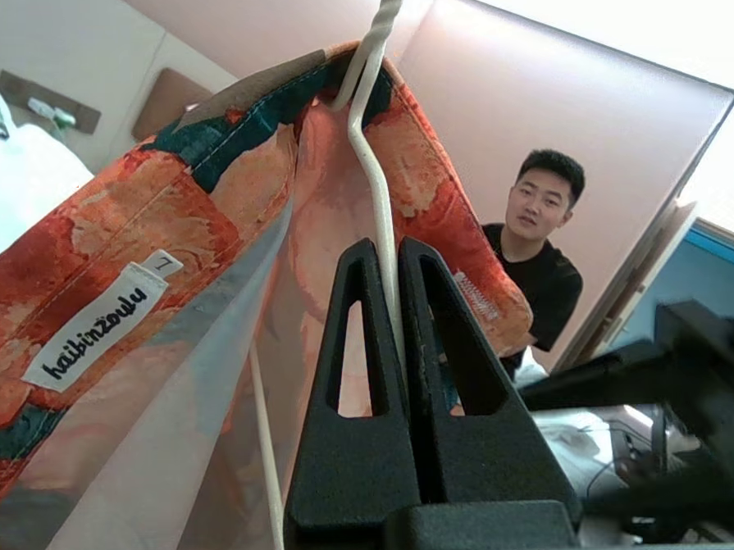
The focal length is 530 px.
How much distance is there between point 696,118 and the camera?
2.214m

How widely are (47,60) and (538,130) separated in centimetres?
194.8

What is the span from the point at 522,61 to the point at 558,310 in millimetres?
1402

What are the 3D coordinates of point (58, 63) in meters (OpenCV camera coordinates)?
(-1.020, -0.700, 1.690)

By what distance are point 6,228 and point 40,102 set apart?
1143mm

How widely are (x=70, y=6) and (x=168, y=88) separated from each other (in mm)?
411

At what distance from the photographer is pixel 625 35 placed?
7.436 ft

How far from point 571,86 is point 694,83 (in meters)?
0.466

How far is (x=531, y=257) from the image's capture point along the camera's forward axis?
1.502 meters

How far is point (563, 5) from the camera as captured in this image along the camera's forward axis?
7.672ft

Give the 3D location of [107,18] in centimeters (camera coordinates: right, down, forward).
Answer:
(-87.7, -86.7, 173.7)

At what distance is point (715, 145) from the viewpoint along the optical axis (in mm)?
2216

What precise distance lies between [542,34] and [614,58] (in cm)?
32.4

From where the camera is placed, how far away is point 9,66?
1.606 meters

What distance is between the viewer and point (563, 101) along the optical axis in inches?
92.92

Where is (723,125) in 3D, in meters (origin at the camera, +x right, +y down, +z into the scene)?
(1.431, -0.604, 2.181)

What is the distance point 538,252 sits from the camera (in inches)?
58.69

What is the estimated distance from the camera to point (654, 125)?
2265 mm
